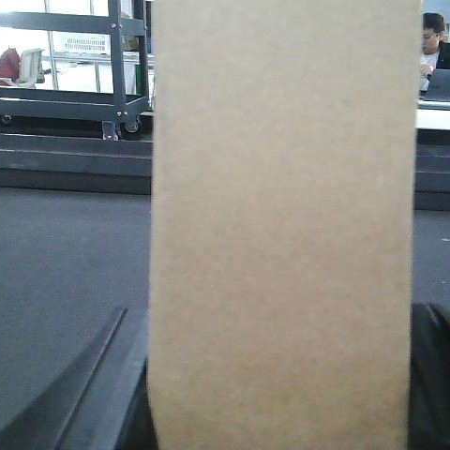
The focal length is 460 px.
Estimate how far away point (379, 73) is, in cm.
8.6
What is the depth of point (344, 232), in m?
0.088
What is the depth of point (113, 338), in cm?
9.3
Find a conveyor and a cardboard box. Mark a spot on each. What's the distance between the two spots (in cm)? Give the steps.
Conveyor: pixel (47, 272), depth ≈ 65.4 cm
Cardboard box: pixel (280, 187), depth ≈ 8.8 cm
Gap in the image plane ≈ 32.7 cm
Depth gap = 65.4 - 8.8 = 56.6 cm
Total distance = √(gap in the image plane² + depth gap²) = √(32.7² + 56.6²) = 65.4 cm
